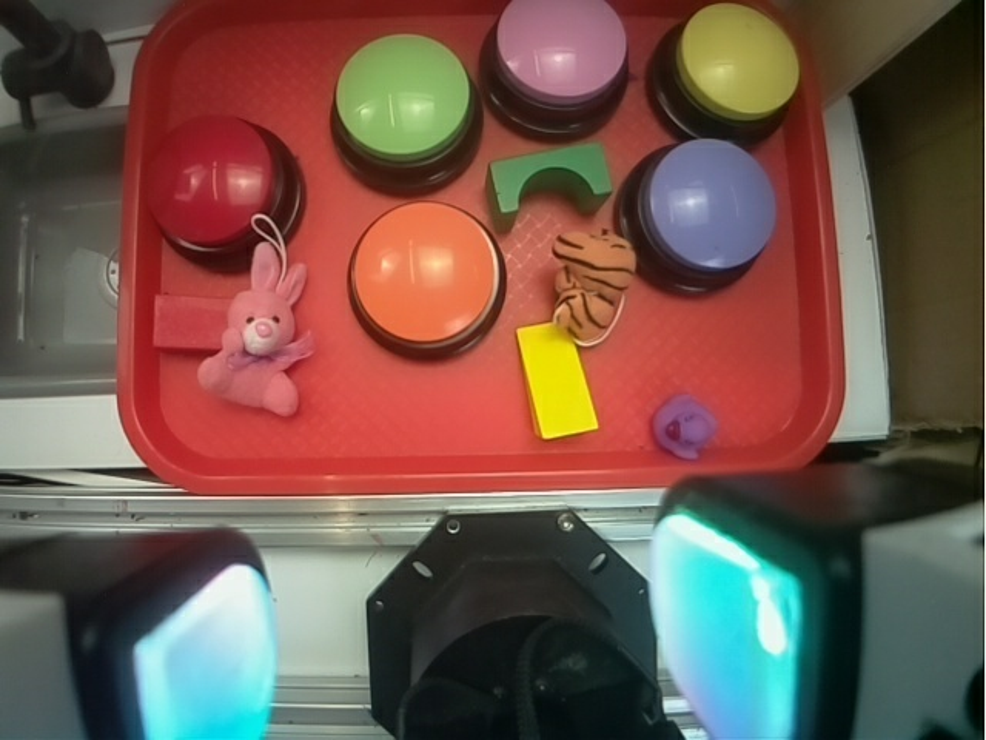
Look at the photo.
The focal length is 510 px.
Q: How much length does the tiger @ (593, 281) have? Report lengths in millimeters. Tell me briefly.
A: The estimated length of the tiger @ (593, 281) is 59 millimeters.
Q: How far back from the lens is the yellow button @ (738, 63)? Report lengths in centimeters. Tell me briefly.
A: Seen from the camera, the yellow button @ (738, 63) lies at a depth of 26.1 centimeters.
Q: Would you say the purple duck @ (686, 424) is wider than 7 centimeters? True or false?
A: False
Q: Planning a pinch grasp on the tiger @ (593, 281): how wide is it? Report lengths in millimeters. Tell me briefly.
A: The tiger @ (593, 281) measures 37 millimeters across.
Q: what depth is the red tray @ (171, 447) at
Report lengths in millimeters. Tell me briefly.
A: From the lens, the red tray @ (171, 447) is about 282 millimeters away.
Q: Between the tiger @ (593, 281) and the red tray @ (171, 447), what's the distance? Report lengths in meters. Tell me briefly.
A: The straight-line distance between the tiger @ (593, 281) and the red tray @ (171, 447) is 0.250 meters.
